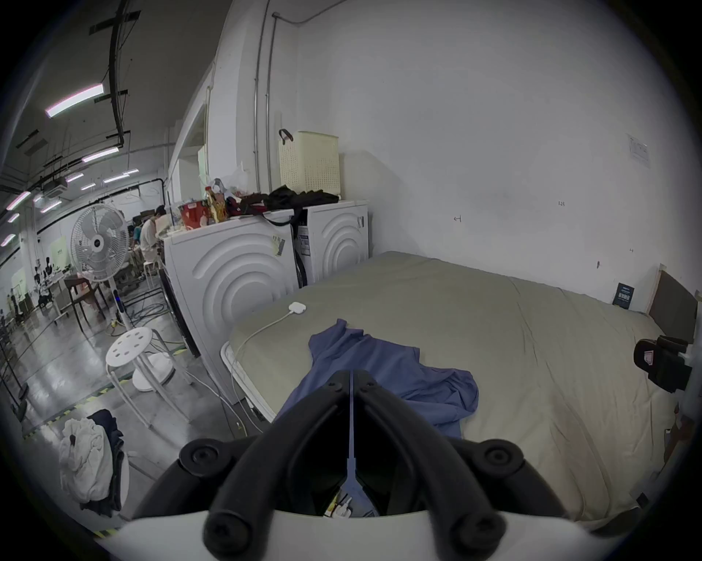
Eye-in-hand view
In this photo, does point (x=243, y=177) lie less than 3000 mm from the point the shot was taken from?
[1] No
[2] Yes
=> [2] Yes
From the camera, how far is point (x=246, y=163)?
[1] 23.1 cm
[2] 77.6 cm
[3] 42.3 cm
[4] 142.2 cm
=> [4] 142.2 cm
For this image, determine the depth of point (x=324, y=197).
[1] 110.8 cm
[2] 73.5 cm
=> [1] 110.8 cm
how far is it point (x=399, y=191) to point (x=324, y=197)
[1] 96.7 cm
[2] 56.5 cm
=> [2] 56.5 cm
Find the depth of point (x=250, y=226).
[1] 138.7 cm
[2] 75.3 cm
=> [2] 75.3 cm
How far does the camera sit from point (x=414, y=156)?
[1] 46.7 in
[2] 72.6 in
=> [1] 46.7 in
